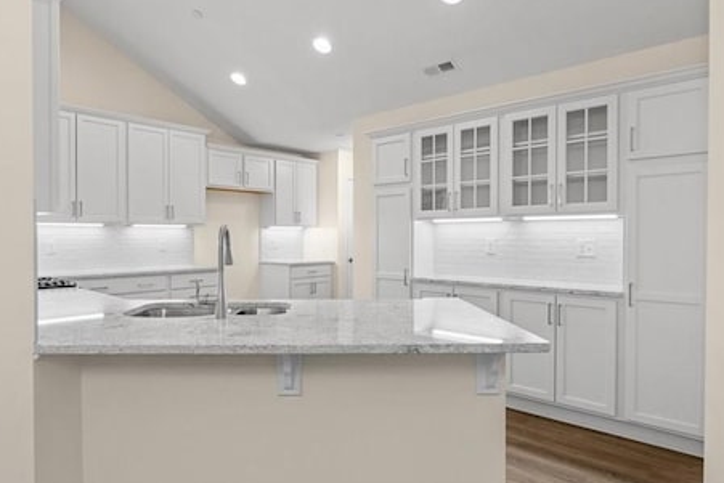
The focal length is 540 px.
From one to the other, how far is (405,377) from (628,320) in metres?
2.06

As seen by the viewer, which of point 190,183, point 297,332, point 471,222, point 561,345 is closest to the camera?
point 297,332

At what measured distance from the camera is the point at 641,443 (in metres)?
3.43

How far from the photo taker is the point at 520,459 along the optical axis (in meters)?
3.12

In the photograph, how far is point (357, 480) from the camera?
207 cm

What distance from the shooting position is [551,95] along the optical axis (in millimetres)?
3892

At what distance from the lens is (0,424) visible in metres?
1.59

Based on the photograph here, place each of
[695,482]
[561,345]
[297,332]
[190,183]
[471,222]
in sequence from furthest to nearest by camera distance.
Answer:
[190,183]
[471,222]
[561,345]
[695,482]
[297,332]

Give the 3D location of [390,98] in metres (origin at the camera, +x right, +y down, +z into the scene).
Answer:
(0.27, -1.36, 5.18)

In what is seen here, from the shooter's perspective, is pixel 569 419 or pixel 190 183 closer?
pixel 569 419

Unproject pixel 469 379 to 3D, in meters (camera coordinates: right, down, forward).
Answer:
(0.41, 0.53, 2.09)

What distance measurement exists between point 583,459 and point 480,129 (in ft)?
8.13

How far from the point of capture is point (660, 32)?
3.56m

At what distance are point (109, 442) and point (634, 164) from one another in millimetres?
3299

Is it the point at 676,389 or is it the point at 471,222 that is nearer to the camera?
the point at 676,389

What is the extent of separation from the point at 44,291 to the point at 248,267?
10.8 ft

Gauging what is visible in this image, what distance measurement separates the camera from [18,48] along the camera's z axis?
157 centimetres

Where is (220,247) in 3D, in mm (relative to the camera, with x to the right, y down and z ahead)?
(-586, 27, 2200)

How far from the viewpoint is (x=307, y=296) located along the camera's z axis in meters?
6.73

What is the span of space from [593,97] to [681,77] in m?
0.53

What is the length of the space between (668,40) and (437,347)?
299 cm

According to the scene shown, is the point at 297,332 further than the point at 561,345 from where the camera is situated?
No

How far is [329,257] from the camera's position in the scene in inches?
285
